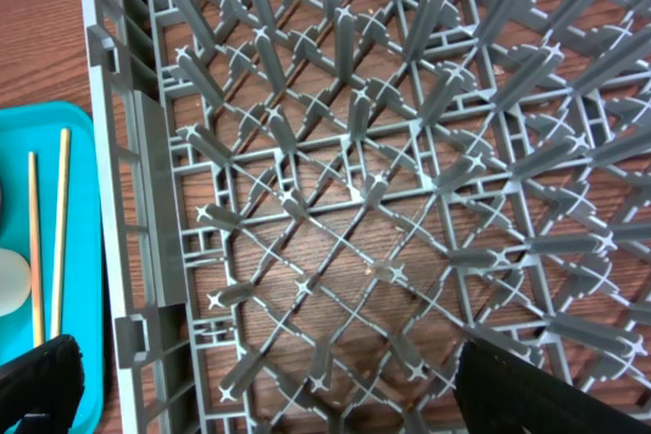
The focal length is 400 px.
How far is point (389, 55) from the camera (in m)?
0.317
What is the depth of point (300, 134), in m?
0.311
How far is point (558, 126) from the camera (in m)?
0.262
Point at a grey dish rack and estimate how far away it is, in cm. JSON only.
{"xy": [440, 56], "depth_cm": 30.1}
